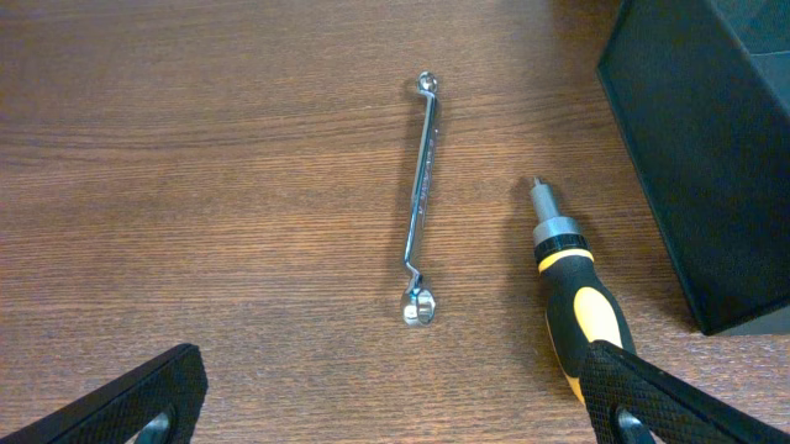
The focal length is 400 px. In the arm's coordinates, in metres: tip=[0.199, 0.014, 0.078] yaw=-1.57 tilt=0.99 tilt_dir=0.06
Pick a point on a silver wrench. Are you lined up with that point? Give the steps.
Silver wrench: pixel (417, 304)
Where the gripper would land if lowered straight down: (411, 407)
Offset right in the picture: about 0.004 m
Offset up in the picture: about 0.046 m
Picture right, in the arm's axes = (cos(yaw), sin(yaw)) = (cos(-1.57), sin(-1.57)) = (0.001, -1.000)
Picture up, in the arm's axes = (-sin(yaw), cos(yaw)) = (1.000, 0.001)
Move = offset right * picture right + offset up * picture up = 0.004 * (0.001, -1.000) + 0.046 * (1.000, 0.001) = (0.046, -0.004) m
Goal = tip + move = (0.199, 0.014) + (0.046, -0.004) = (0.245, 0.010) m
Distance to move = sqrt(0.046^2 + (-0.004)^2) = 0.046 m
Lined up (within 0.02 m)? 0.046 >= 0.02, so no
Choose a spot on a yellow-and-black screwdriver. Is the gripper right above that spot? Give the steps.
Yellow-and-black screwdriver: pixel (585, 318)
Where the gripper would land if lowered straight down: (411, 407)
Offset right in the picture: about 0.071 m
Offset up in the picture: about 0.030 m
Picture right, in the arm's axes = (cos(yaw), sin(yaw)) = (cos(-1.57), sin(-1.57)) = (0.001, -1.000)
Picture up, in the arm's axes = (-sin(yaw), cos(yaw)) = (1.000, 0.001)
Move = offset right * picture right + offset up * picture up = 0.071 * (0.001, -1.000) + 0.030 * (1.000, 0.001) = (0.030, -0.071) m
Goal = tip + move = (0.199, 0.014) + (0.030, -0.071) = (0.229, -0.057) m
Distance to move = sqrt(0.030^2 + (-0.071)^2) = 0.077 m
Lined up (within 0.02 m)? 0.077 >= 0.02, so no
